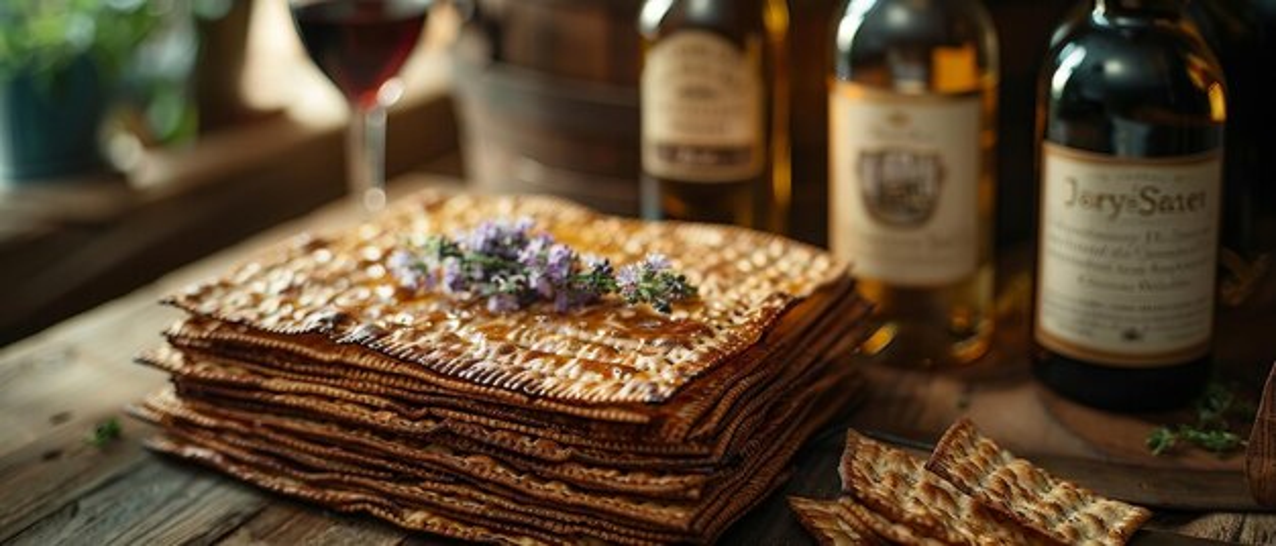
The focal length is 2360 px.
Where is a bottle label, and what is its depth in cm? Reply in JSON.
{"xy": [1128, 257], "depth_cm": 89.7}
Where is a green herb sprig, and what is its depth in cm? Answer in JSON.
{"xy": [1207, 424], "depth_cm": 91.5}
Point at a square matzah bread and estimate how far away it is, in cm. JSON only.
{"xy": [537, 333], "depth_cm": 86.3}
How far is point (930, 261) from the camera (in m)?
0.97
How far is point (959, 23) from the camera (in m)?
0.96
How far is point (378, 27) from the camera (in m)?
1.02
